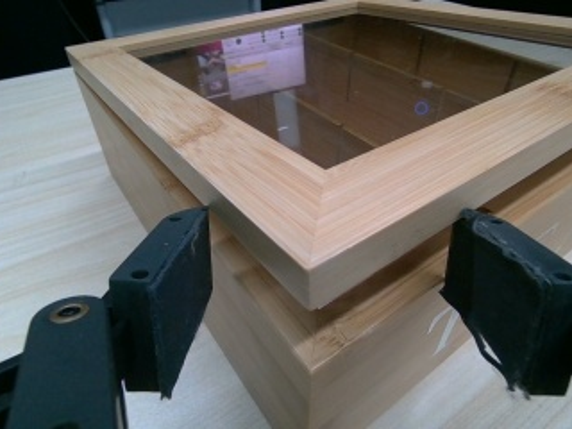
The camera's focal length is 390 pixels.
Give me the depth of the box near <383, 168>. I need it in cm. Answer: 9.0 cm
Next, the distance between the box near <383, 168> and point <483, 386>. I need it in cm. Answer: 11.8 cm
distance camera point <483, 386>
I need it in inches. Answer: 6.1 in
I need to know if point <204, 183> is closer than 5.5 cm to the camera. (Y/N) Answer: N
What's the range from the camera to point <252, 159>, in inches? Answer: 3.8 in
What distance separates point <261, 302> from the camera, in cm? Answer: 8.9 cm
